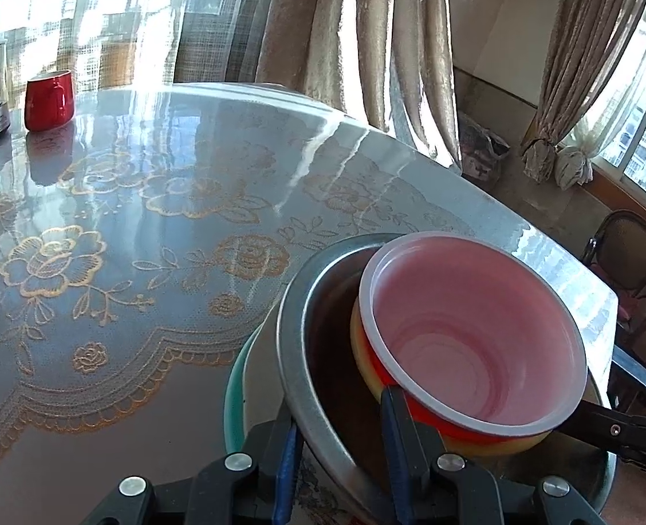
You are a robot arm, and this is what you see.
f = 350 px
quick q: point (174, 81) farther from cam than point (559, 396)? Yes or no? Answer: Yes
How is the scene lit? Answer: Bright daylight comes in through the windows and curtains, leaving shiny reflections on the table.
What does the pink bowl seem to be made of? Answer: The pink bowl looks like it is made of plastic.
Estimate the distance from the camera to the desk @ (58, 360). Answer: ~150 mm
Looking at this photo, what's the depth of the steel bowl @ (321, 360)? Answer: ~135 mm
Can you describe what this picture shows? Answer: A gripper is reaching toward a stack of nested bowls on a shiny, flower-patterned table, with a red mug at the far side and curtained windows behind.
